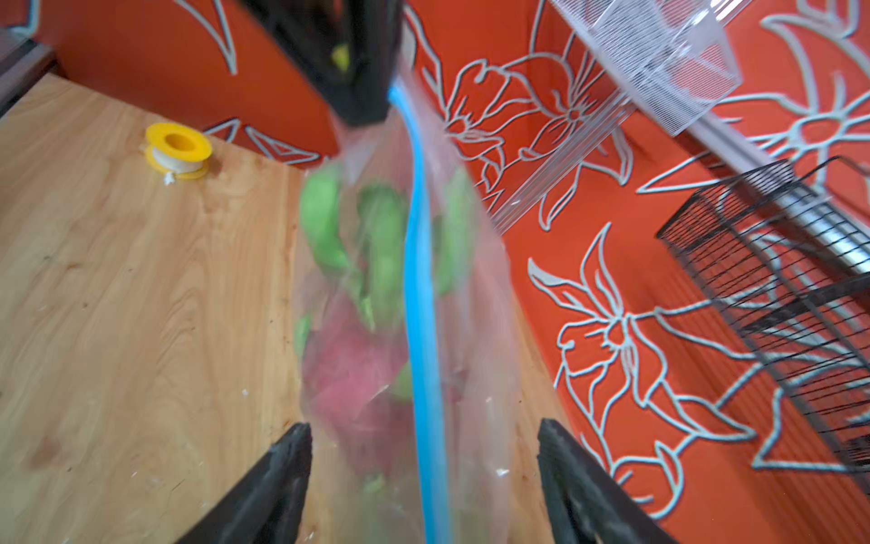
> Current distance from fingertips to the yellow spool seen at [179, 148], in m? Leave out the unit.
0.422
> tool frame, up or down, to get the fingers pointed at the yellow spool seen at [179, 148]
up
